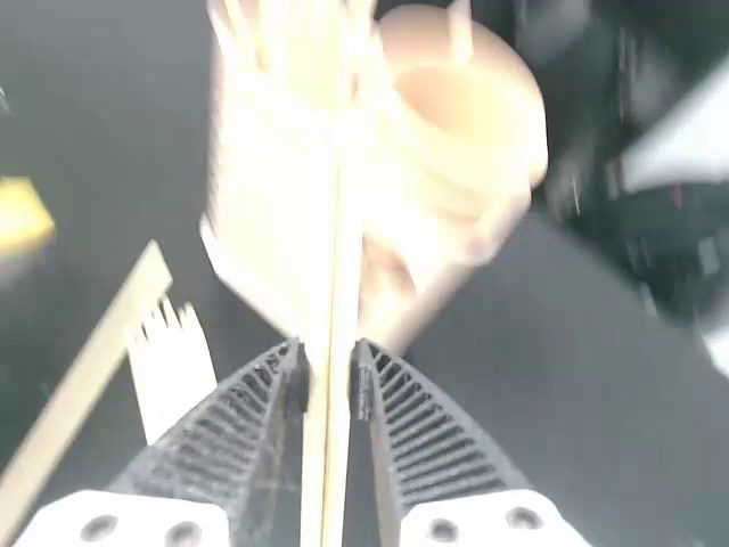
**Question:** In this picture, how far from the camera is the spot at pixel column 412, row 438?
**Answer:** Depth: 9.4 centimetres.

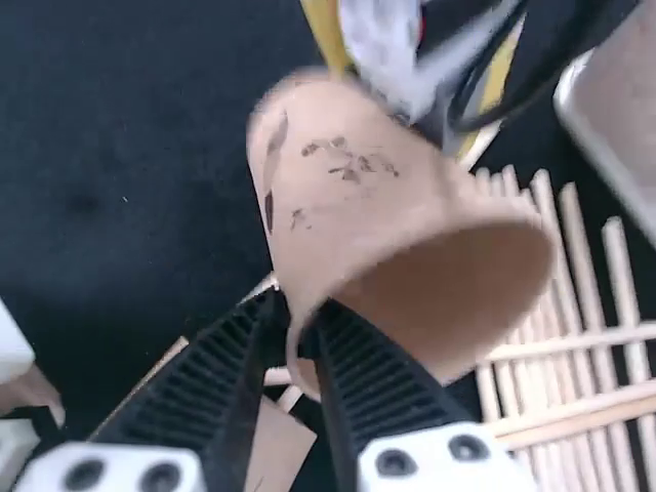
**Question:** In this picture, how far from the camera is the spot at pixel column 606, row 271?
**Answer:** Depth: 19.2 centimetres.

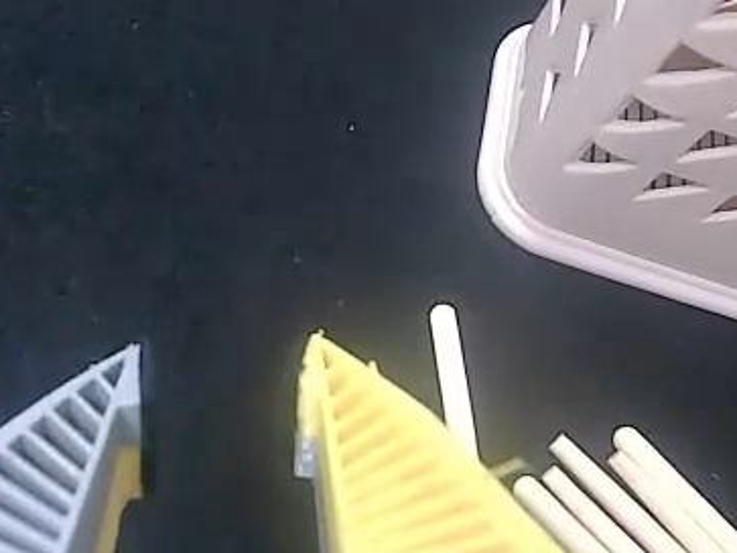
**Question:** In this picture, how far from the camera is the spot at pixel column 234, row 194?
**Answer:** Depth: 20.6 centimetres.

